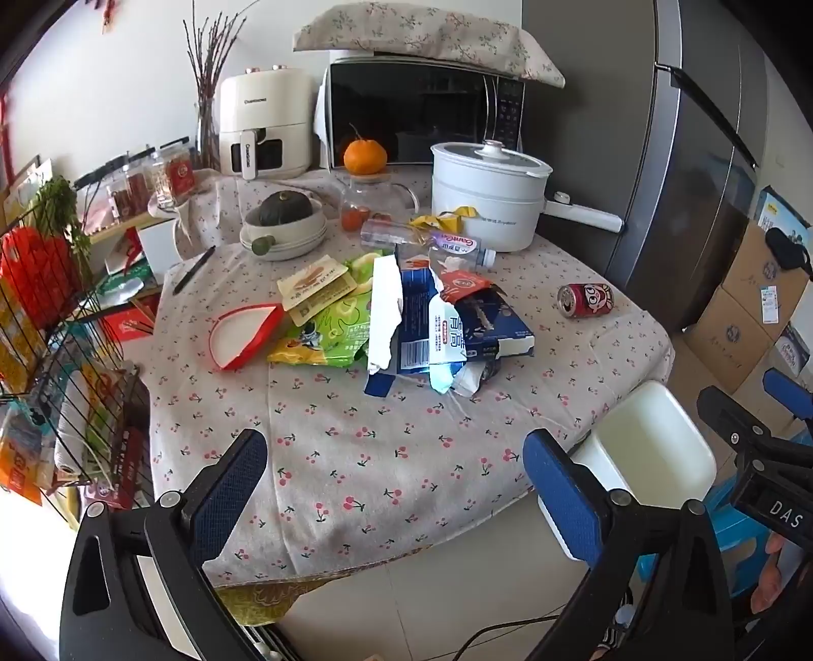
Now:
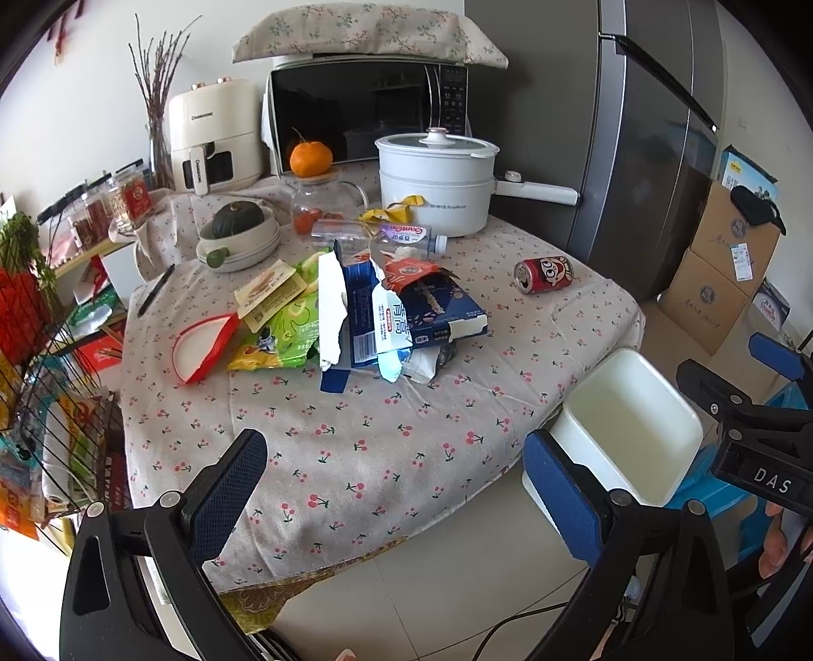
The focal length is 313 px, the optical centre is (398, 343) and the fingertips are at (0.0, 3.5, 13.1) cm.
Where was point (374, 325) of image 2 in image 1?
[428, 335]
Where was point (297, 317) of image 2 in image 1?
[346, 316]
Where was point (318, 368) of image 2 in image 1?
[364, 370]
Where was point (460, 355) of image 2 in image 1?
[502, 372]
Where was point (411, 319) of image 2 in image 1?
[464, 333]
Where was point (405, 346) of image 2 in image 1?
[458, 359]
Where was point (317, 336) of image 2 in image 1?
[367, 338]
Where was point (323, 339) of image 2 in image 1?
[373, 343]
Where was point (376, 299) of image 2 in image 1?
[433, 310]
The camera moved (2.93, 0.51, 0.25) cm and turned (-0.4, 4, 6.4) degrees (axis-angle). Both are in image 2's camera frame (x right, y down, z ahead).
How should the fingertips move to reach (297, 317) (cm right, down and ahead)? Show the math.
In image 1: (346, 316)
Lens distortion: too large to triangulate
Estimated depth ~ 35.6 cm
Right of the camera ~ -11.9 cm
Down from the camera ~ -3.1 cm
From the fingertips = (right, down, depth) - fingertips = (-11.9, -3.1, 35.6) - (0.0, 3.5, 13.1) = (-11.9, -6.6, 22.5) cm
Would closing now pinch that exact spot? no
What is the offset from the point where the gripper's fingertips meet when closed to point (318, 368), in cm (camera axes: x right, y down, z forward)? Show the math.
In image 1: (364, 370)
Lens distortion: small
Corrected for the turn = (364, 370) rotated by (0.4, -4, -6.4) degrees = (345, 373)
Parallax in x = 345 - 318 = 27 px
Pixels from centre = 345 - 398 = -53 px
Depth = (focal length * move right - pixels from centre * move ahead) / parallax = (313 * 2.93 - (-53) * 0.25) / 27 = (917.09 - (-13.25)) / 27 = 930.34 / 27 = 34.5 cm
Right of the camera = (x - centre x) * depth / focal length = (318 - 398) * 34.5 / 313 = -8.8 cm
Down from the camera = (y - centre y) * depth / focal length = (368 - 343) * 34.5 / 313 = 2.8 cm
From the fingertips = (right, down, depth) - fingertips = (-8.8, 2.8, 34.5) - (0.0, 3.5, 13.1) = (-8.8, -0.7, 21.4) cm
Would closing now pinch that exact spot? no
